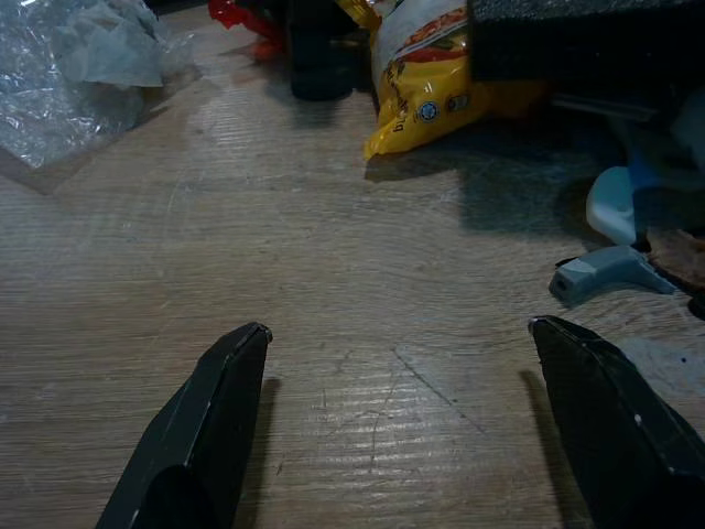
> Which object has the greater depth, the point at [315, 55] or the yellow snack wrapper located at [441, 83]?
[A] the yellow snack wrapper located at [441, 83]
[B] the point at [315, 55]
B
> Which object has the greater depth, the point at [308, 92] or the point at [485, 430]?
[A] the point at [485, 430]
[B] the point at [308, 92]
B
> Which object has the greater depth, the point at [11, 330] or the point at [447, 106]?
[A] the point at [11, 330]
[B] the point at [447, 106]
B
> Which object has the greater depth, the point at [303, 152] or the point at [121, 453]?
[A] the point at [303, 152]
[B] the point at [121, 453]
A
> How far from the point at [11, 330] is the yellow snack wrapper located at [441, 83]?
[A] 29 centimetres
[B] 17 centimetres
B
